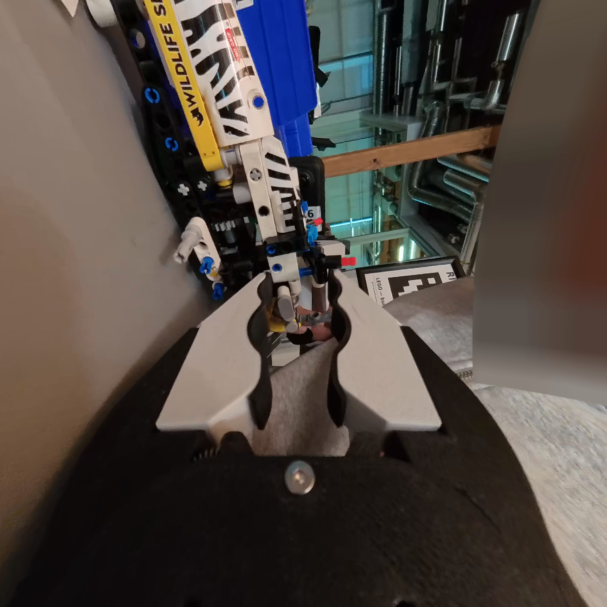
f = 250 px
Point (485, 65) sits 292.0 cm from the camera.
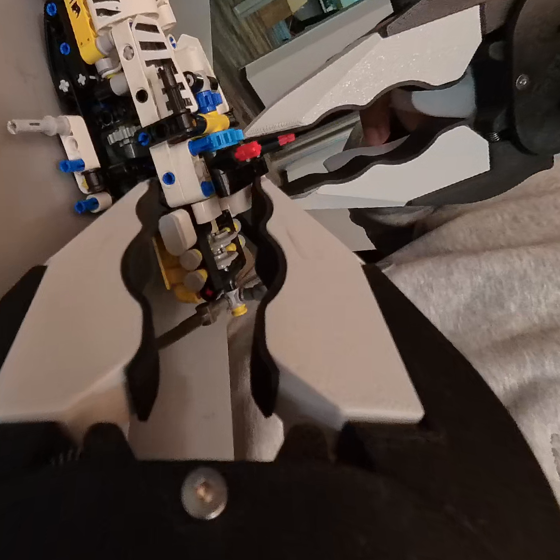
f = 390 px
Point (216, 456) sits 19.6 cm from the camera.
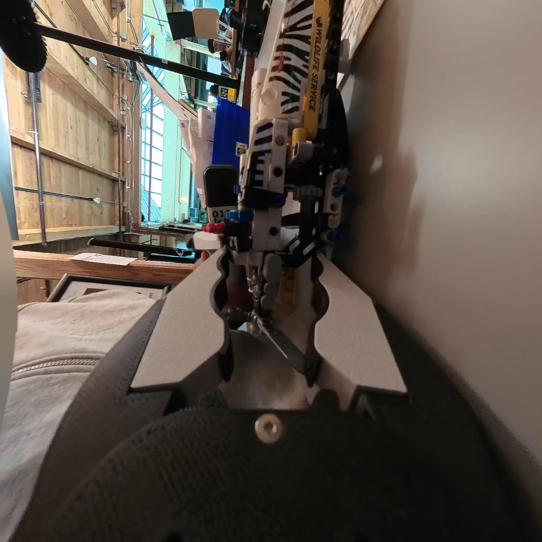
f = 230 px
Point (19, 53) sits 122.4 cm from the camera.
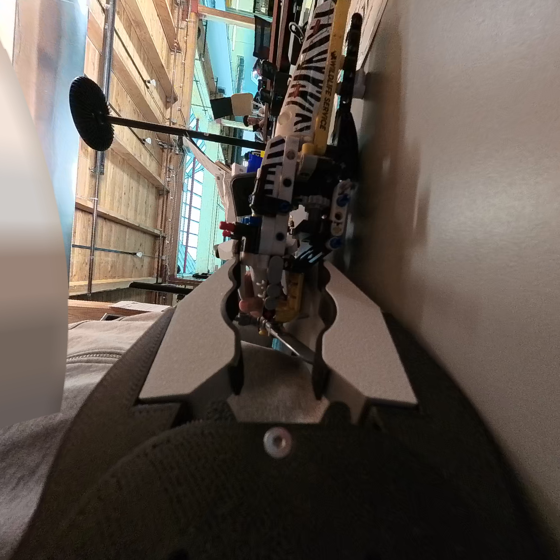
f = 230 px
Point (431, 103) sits 9.1 cm from the camera.
